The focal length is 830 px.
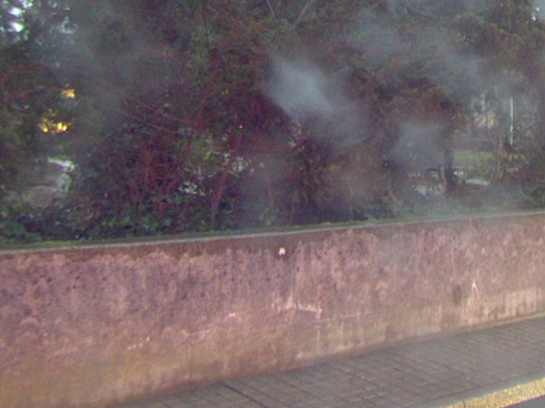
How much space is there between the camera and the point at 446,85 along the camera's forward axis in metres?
7.36

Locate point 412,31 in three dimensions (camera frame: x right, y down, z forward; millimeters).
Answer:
(1456, -1723, 8395)

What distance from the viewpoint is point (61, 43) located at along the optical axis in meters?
6.33

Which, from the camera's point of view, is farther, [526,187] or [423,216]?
[526,187]

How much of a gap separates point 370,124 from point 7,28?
2.93m

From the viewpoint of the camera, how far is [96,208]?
8.70 m

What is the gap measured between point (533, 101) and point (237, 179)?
362cm

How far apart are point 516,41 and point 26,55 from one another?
478 centimetres

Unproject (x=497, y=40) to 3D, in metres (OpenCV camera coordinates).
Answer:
(2.42, -1.70, 8.66)

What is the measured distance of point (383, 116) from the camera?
6.92 meters

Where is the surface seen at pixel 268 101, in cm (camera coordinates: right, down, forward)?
(-3, -76, 631)

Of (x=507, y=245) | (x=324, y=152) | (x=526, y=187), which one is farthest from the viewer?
(x=526, y=187)

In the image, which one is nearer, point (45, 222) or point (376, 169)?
point (376, 169)

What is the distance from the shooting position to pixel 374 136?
697 cm

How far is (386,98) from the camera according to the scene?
281 inches

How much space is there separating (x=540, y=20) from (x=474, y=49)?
3.10ft

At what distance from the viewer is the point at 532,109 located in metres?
8.94

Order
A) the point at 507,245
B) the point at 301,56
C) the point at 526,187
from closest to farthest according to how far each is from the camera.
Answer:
the point at 507,245, the point at 301,56, the point at 526,187

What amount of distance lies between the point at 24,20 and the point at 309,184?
252 cm

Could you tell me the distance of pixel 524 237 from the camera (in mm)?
6385

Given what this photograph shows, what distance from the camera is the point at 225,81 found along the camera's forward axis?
6.45 metres

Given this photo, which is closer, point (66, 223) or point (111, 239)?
point (111, 239)

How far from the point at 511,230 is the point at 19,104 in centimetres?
371
